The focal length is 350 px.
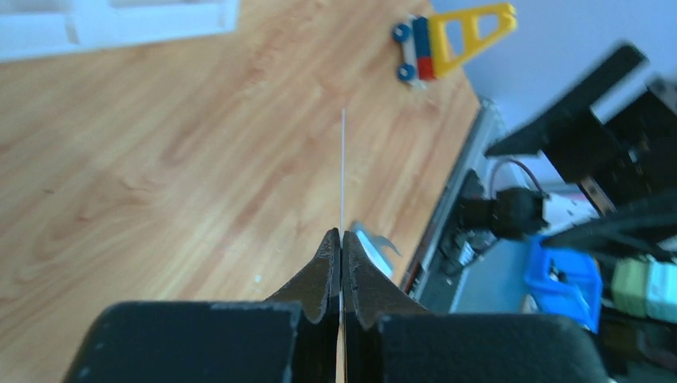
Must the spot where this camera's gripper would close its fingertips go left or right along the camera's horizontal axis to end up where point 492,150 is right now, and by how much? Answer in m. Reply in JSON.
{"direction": "right", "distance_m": 0.117}

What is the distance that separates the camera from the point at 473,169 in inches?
27.74

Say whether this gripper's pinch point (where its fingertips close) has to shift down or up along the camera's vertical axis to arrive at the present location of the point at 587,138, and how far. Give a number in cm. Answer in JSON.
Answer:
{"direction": "up", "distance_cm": 6.3}

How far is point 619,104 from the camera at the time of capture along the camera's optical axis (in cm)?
65.4

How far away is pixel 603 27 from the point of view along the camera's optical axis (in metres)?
0.587

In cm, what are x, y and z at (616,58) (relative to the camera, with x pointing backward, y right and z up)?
(-24.6, 19.6, 9.8)

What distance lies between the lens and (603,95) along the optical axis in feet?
0.826

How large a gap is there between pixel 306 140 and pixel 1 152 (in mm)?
273

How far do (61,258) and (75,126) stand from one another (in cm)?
10.4

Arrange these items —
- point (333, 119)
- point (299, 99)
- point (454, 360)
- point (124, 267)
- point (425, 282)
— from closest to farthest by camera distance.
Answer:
point (454, 360), point (124, 267), point (299, 99), point (333, 119), point (425, 282)

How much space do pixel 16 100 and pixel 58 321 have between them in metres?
0.167

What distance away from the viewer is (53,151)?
0.261 m

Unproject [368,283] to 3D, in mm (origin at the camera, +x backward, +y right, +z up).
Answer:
(-87, 6, -22)

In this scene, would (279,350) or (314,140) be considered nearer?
(279,350)

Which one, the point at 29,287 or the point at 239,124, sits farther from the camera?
the point at 239,124

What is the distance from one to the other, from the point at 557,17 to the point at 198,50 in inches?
24.11

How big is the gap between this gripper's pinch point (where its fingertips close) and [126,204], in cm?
23.5

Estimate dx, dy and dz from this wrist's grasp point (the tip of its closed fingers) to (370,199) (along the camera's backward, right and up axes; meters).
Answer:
(-0.351, 0.038, 0.010)

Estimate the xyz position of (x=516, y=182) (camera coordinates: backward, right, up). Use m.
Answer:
(-0.844, 0.421, 0.031)

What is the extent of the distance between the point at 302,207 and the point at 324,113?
128 millimetres

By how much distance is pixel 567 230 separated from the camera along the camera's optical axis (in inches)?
9.05

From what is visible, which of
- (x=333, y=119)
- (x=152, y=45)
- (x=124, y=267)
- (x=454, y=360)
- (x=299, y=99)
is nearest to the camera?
(x=454, y=360)

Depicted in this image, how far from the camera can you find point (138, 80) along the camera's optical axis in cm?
30.3

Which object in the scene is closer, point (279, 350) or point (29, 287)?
point (279, 350)

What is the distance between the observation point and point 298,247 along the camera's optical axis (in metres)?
0.412

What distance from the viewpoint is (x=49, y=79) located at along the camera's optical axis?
262 millimetres

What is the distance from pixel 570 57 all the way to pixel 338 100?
492 mm
